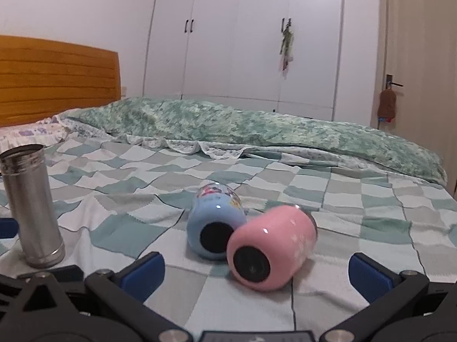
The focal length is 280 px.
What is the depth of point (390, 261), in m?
0.38
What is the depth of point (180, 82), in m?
2.29
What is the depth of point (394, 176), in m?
0.90
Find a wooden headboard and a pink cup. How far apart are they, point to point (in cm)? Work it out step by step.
Wooden headboard: pixel (53, 79), depth ≈ 129.3 cm
Pink cup: pixel (268, 249), depth ≈ 28.6 cm
Offset in the image plane ≈ 145.9 cm
Depth offset = 129.3 - 28.6 = 100.7 cm
Distance = sqrt(offset in the image plane^2 + depth offset^2) = sqrt(145.9^2 + 100.7^2) = 177.3 cm
